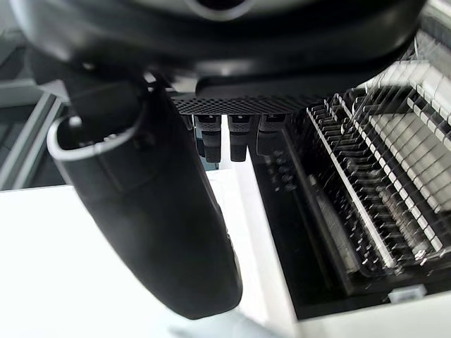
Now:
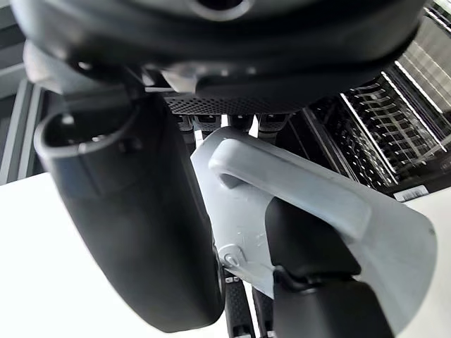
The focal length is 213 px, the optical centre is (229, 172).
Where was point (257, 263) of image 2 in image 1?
out of view
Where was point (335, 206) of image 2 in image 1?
out of view
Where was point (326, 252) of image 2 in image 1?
out of view
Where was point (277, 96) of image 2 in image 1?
on the gripper
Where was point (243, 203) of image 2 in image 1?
out of view
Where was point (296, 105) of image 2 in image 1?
on the gripper
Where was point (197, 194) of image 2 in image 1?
on the gripper
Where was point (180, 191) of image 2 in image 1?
on the gripper
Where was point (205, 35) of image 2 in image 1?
on the gripper
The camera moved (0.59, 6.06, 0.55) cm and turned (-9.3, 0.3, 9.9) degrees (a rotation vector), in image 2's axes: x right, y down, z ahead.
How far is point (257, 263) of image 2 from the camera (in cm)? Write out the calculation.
Match in image 1: out of view, so can't triangulate
Depth by eye ≈ 9.6 cm
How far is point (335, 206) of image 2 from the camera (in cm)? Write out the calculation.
Match in image 1: out of view, so can't triangulate
Depth by eye ≈ 7.9 cm
